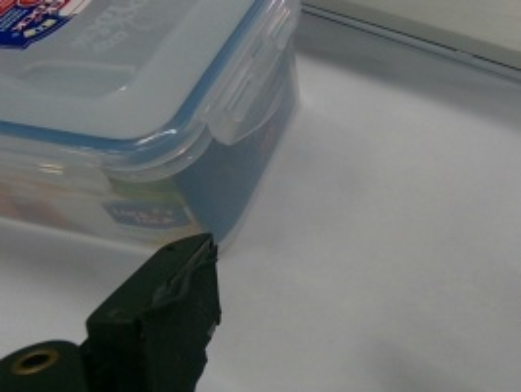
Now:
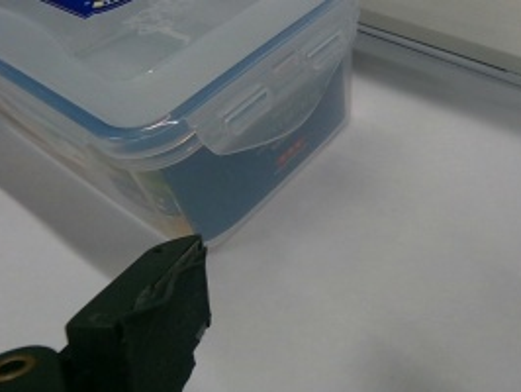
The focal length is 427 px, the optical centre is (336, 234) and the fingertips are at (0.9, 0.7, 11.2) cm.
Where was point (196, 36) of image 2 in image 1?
[158, 41]
